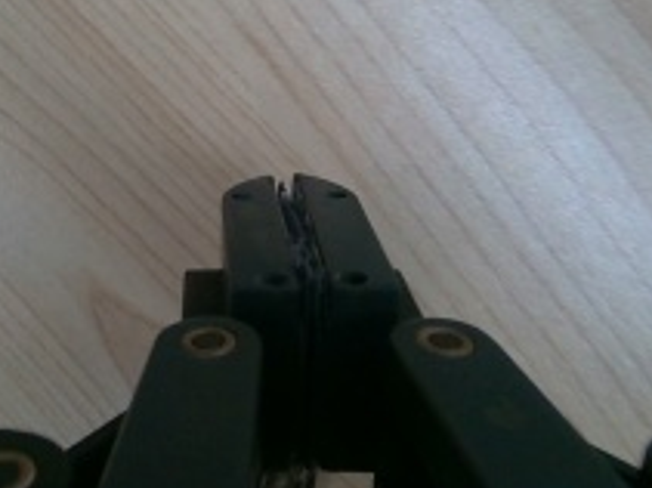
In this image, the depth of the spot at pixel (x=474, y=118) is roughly five inches.
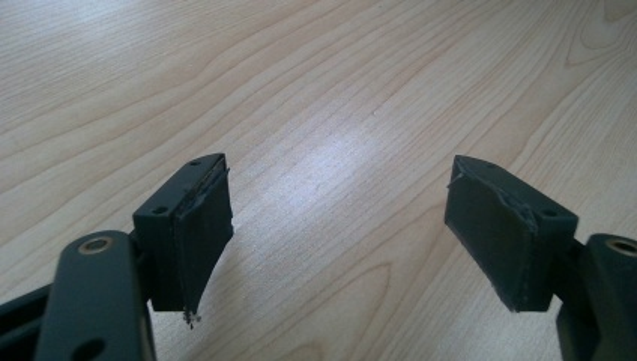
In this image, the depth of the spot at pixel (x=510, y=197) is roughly three inches.
